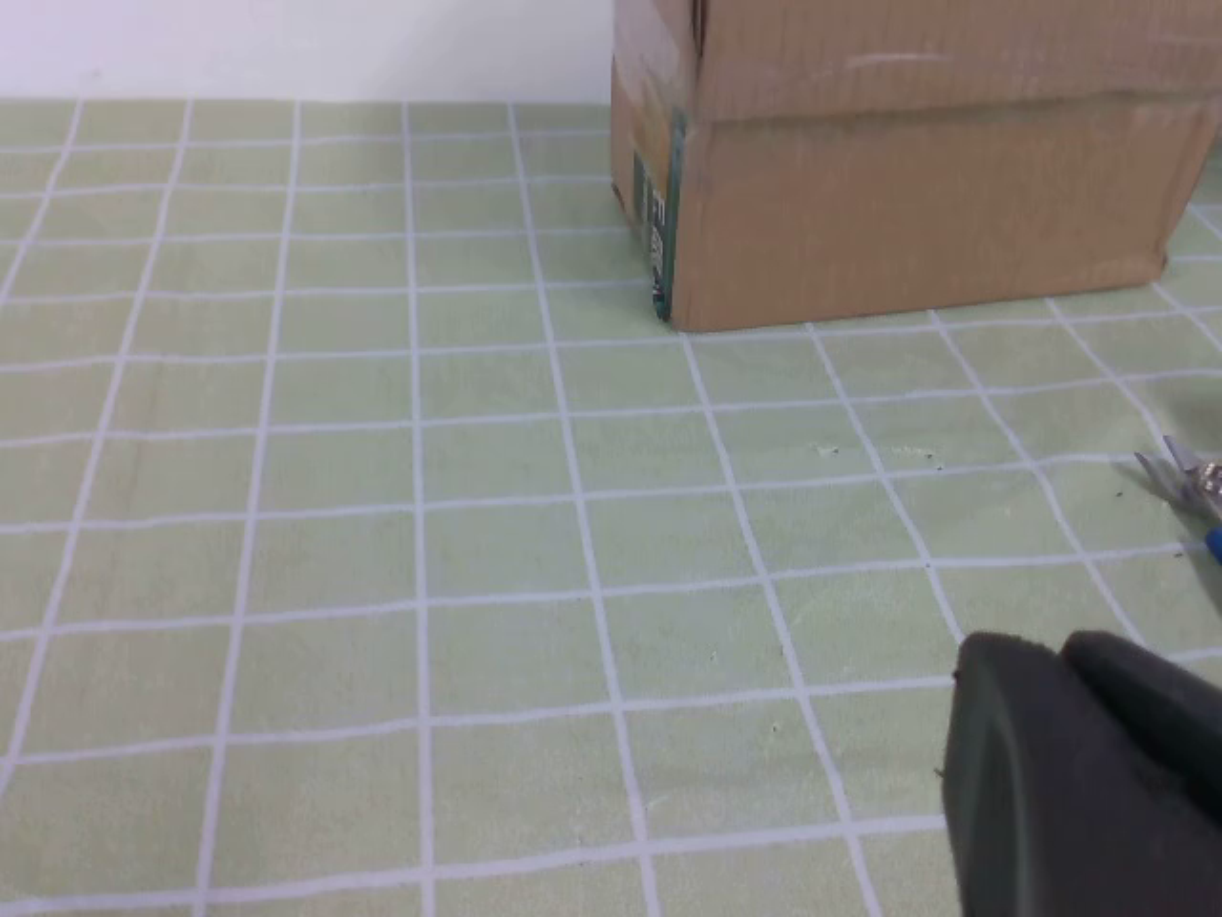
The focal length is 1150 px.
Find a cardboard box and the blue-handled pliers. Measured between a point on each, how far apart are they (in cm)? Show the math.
Cardboard box: at (829, 157), depth: about 38.4 cm
Blue-handled pliers: at (1194, 488), depth: about 36.5 cm
Difference in the image plane: about 15.5 cm
Depth difference = 38.4 - 36.5 = 1.9 cm
Distance = sqrt(difference in the image plane^2 + depth difference^2) = sqrt(15.5^2 + 1.9^2) = 15.6 cm
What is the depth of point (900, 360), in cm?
41.3
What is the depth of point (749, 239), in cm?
39.9
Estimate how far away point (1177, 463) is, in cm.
37.5
